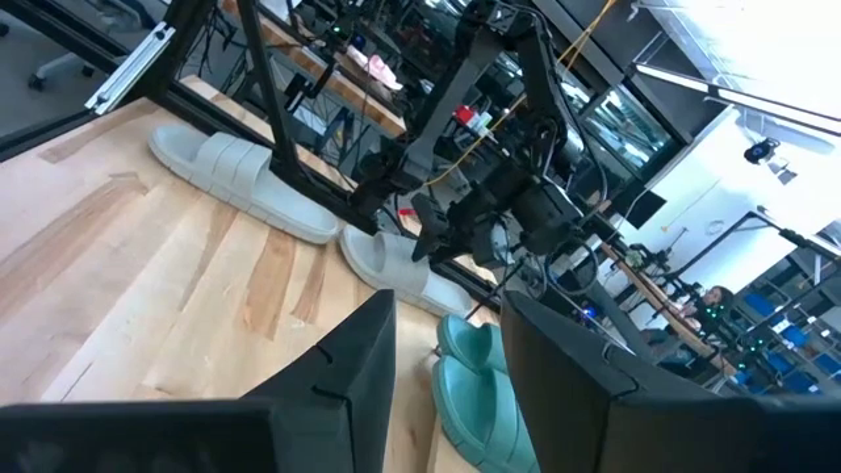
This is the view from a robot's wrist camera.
Prompt: How far should the hand move laterally to line up with the teal slide seen at (482, 425)? In m, please. Reply in plain English.
Response: The off-center distance of the teal slide seen at (482, 425) from the gripper centerline is 0.051 m to the right.

Prompt: What is the forward (approach-axis) distance from the jaw tips to the teal slide seen at (482, 425)? In m, please. Reply in plain English.
Response: The forward offset of the teal slide seen at (482, 425) from the gripper's fingertips along the approach axis is 0.223 m.

